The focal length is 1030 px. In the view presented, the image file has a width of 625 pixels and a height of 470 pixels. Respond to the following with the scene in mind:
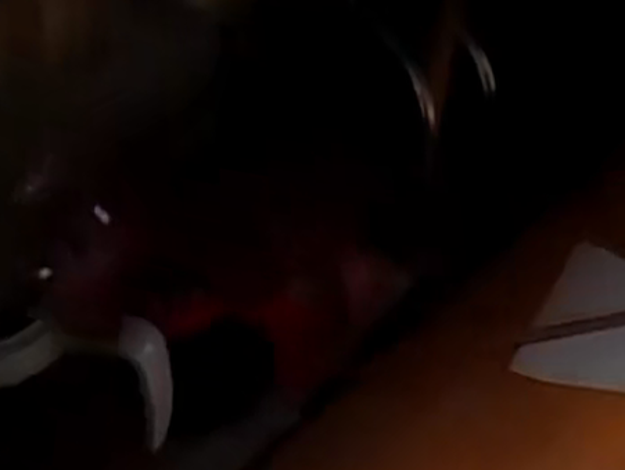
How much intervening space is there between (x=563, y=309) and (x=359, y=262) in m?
0.144

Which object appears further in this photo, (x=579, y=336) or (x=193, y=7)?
(x=579, y=336)

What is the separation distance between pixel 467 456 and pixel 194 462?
0.543 ft

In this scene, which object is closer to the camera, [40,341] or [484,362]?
[40,341]

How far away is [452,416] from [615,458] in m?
0.103

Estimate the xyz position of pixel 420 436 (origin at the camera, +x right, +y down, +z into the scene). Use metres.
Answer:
(0.067, 0.124, 0.638)

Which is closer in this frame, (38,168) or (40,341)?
(40,341)

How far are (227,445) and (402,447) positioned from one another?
0.108 meters

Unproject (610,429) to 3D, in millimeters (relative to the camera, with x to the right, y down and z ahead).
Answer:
(187, 122, 638)

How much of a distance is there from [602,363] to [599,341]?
0.017m

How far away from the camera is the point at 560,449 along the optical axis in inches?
24.85

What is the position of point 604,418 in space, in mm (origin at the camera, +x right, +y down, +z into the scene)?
(184, 116, 643)

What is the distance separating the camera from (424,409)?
649 mm

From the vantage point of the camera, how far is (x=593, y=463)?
625 mm

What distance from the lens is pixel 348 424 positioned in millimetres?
639

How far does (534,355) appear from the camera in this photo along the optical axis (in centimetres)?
67.1

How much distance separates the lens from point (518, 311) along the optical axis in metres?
0.686

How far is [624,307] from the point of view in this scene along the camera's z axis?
688 mm

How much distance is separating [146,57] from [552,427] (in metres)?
0.333

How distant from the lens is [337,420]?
639mm

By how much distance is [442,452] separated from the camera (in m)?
0.631
